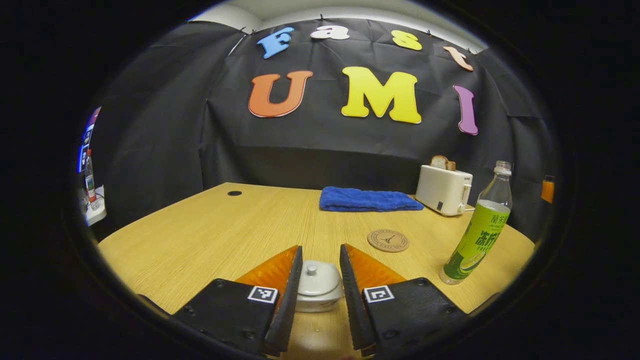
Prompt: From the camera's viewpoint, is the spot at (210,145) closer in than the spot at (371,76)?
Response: no

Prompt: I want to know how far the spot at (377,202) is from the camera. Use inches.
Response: 17.4

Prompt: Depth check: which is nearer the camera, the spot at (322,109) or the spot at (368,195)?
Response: spot at (368,195)

